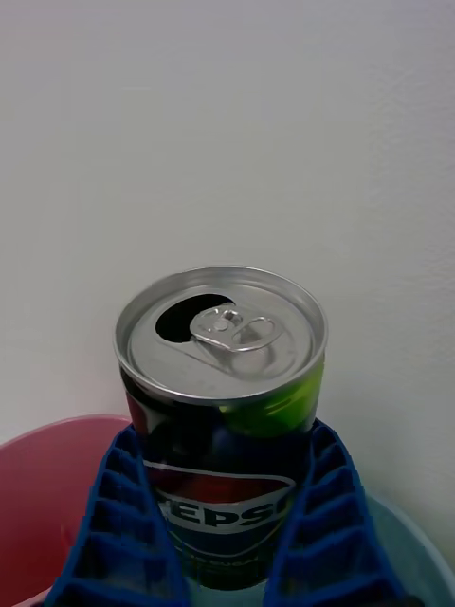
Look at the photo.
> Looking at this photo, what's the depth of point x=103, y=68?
22.0 centimeters
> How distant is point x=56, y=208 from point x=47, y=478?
22.2 centimeters
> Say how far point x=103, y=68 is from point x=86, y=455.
29.0 centimeters
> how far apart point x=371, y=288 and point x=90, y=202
19.4 centimeters
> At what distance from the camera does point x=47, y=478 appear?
31.0 centimeters
